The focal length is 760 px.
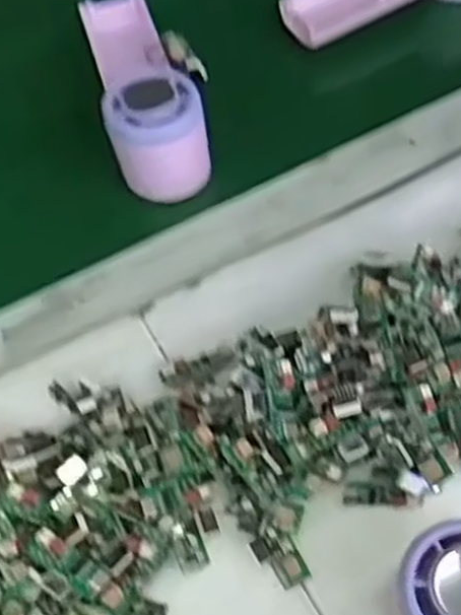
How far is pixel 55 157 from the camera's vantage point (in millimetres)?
852

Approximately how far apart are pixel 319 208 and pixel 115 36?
183 mm

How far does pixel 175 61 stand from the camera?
20.50 inches

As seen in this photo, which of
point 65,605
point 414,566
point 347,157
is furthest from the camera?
point 347,157

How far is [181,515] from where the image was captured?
354 mm

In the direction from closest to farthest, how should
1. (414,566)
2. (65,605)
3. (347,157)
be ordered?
(414,566)
(65,605)
(347,157)

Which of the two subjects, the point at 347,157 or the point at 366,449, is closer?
the point at 366,449

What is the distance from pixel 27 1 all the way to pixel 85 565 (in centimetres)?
63.1

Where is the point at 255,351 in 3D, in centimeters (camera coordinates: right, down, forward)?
(1.3, 2.2, 37.4)

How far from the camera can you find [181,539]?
1.150ft

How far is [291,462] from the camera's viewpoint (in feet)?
1.17

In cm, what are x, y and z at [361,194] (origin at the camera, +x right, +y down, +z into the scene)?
(8.2, -6.8, 47.4)

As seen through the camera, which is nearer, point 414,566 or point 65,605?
point 414,566

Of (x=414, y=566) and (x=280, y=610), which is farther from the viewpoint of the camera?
(x=280, y=610)

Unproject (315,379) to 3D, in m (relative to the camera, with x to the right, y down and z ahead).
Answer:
(0.041, 0.035, 0.363)

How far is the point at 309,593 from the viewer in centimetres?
34.1

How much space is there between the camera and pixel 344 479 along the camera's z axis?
36.0 cm

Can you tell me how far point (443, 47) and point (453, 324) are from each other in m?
0.32

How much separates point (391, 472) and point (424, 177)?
0.20m

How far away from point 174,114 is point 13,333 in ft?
0.51

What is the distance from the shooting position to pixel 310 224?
464 mm

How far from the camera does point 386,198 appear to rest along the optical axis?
46.4 centimetres

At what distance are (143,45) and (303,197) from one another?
15.3 centimetres
